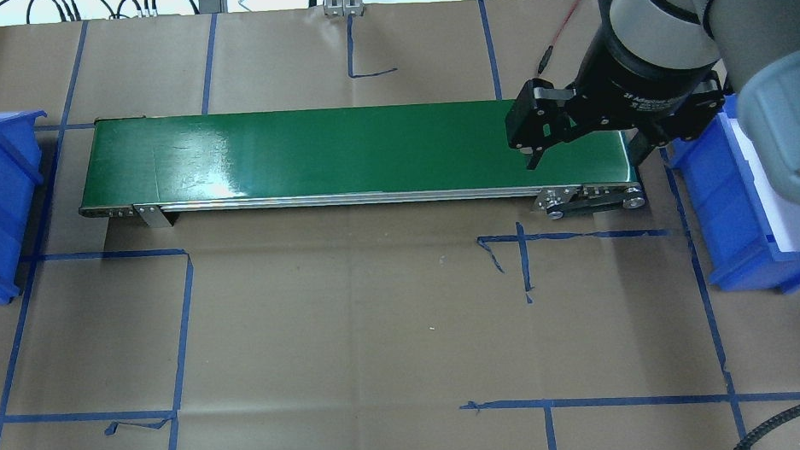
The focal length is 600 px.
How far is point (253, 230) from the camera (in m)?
0.903
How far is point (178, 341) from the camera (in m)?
0.837
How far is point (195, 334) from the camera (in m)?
0.841
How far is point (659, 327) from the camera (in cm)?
80.8
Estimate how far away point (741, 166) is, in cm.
76.1
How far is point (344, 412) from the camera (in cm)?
78.3
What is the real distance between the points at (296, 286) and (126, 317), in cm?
24.9
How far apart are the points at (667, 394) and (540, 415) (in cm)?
16.7
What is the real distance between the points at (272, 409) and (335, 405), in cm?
8.4
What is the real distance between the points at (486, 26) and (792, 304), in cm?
63.1
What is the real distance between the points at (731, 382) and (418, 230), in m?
0.455
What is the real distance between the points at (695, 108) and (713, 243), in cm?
48.1
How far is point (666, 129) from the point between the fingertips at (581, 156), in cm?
7.2
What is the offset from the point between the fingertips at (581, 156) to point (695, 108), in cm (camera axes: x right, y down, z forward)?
4.9, -2.2, -8.9
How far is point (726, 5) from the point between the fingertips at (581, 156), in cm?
27.9
